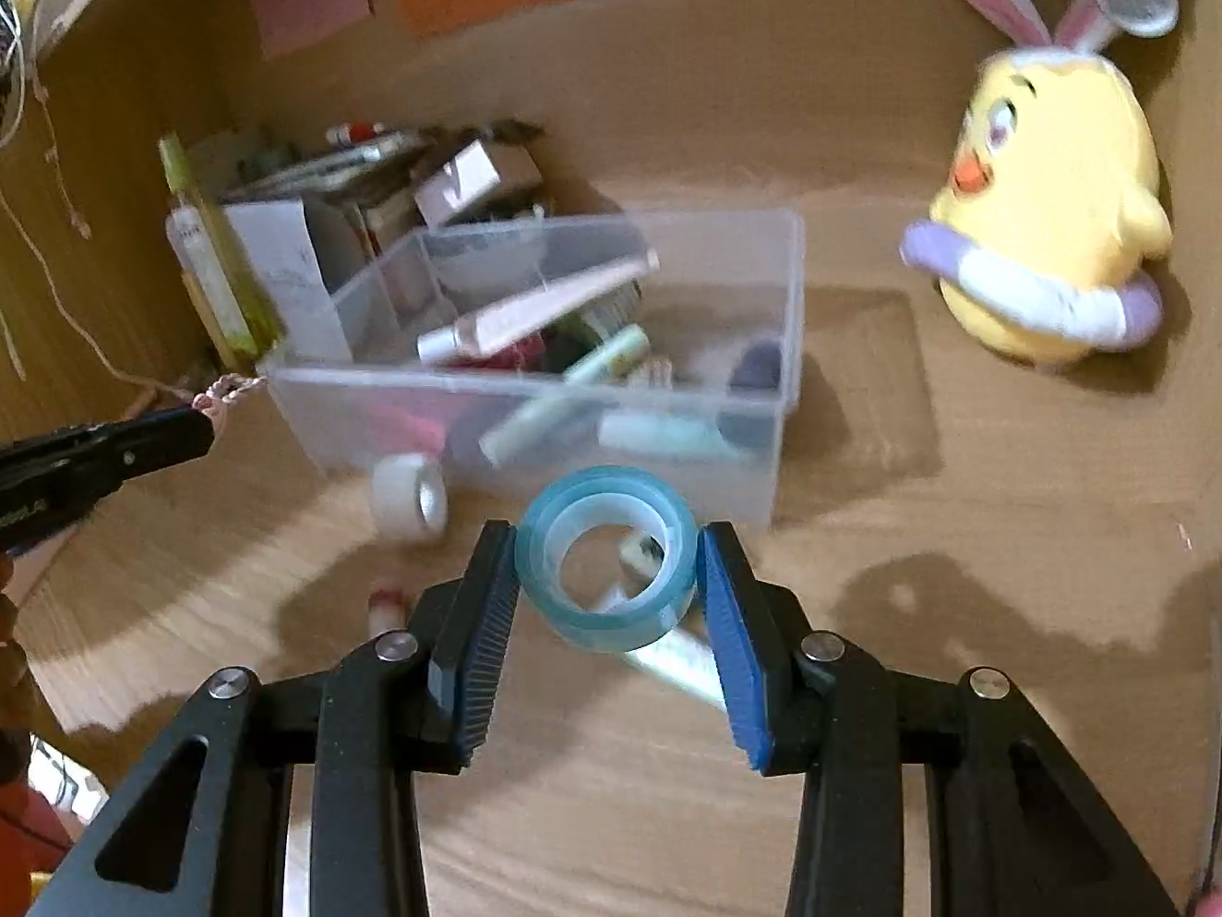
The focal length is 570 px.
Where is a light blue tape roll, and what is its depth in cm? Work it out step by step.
Pixel: (541, 535)
Edges: (604, 652), (607, 466)
Size in the image = √((607 - 604)² + (652 - 466)²) = 186 px
True size ≈ 4.1 cm
Distance from the camera = focal length × true size / size in the image = 570 × 4.1 / 186 = 12.6 cm
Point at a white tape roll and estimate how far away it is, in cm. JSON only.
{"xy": [409, 500], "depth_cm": 23.2}
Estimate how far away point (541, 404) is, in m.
0.21
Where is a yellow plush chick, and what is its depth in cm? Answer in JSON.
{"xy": [1048, 202], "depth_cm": 19.4}
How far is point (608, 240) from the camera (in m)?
0.33
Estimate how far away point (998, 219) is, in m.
0.22
